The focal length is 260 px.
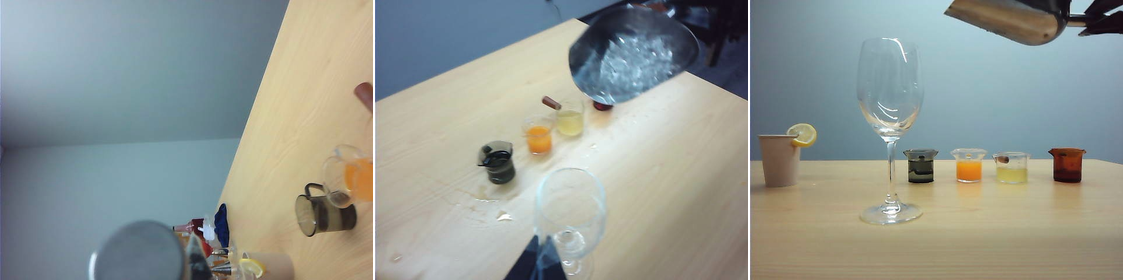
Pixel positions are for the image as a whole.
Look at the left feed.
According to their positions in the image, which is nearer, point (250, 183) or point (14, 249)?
point (250, 183)

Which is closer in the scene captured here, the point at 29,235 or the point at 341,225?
the point at 341,225

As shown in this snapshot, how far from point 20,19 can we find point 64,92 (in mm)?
661

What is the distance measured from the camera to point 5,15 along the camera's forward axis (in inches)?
63.30

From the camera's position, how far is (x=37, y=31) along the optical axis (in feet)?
5.624

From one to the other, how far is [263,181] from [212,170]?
2086 mm

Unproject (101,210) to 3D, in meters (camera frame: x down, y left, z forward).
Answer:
(0.676, 0.838, 2.511)

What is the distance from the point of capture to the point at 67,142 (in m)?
2.798

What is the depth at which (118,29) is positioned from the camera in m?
1.727

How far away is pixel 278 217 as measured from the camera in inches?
24.74

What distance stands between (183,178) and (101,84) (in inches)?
47.48

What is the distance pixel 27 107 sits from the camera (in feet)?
7.598

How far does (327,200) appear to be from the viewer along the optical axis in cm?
37.7

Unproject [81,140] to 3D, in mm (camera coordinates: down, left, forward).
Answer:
(12, 1139, 2790)

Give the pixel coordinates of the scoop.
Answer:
[140, 254]

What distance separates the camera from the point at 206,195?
2.621 m

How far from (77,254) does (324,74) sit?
2472 millimetres

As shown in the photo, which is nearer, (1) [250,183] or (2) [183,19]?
(1) [250,183]
